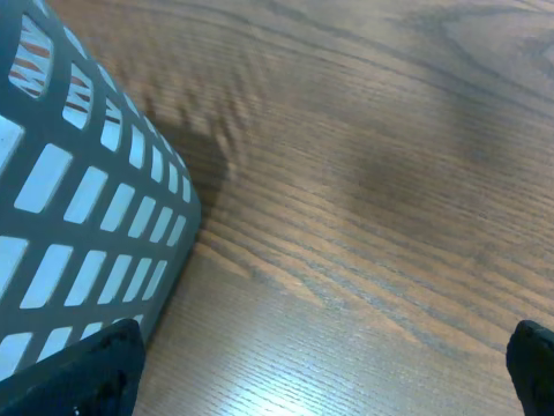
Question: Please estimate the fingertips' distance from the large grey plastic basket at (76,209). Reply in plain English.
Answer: From the fingertips, the distance to the large grey plastic basket at (76,209) comes to 12.0 cm.

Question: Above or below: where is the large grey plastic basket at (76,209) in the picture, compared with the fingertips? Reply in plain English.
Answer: The large grey plastic basket at (76,209) appears above the fingertips in the picture.

